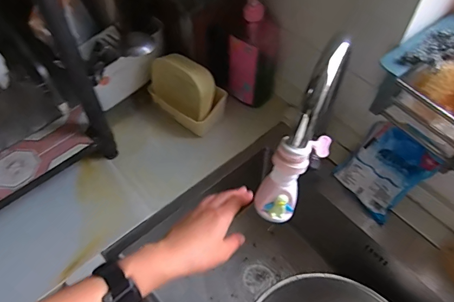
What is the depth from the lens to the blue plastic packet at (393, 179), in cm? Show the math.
Opposite edges: (356, 198), (416, 140)
True span parallel to the image plane ≈ 14.4 cm
Apparent span = sqrt((416 - 356)^2 + (198 - 140)^2) = 83 px
Focal length ≈ 380 px
Distance from the camera = focal length * true span / apparent span = 380 * 14.4 / 83 = 65.9 cm
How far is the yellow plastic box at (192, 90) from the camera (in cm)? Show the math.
Opposite edges: (153, 61), (220, 119)
True span parallel to the image plane ≈ 17.9 cm
Apparent span = sqrt((220 - 153)^2 + (119 - 61)^2) = 89 px
Distance from the camera = focal length * true span / apparent span = 380 * 17.9 / 89 = 76.4 cm
